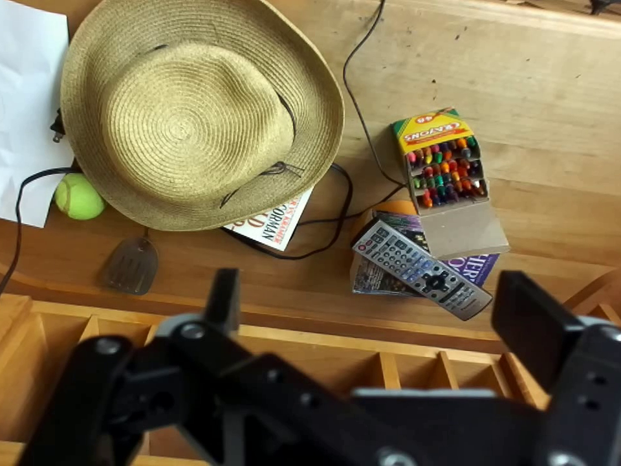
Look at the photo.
[INFO] distance camera to pixel [401, 181] (cm): 63.1
[INFO] pixel [159, 425]/pixel [587, 55] closer to camera: pixel [159, 425]
[INFO] straight-line distance pixel [265, 321] to pixel [158, 96] (cm): 40.4
[INFO] depth of pixel [158, 96] (cm): 45.1
[INFO] camera range to pixel [336, 403] (cm): 8.5
[INFO] more distant of pixel [265, 321] / pixel [72, 152]: pixel [265, 321]
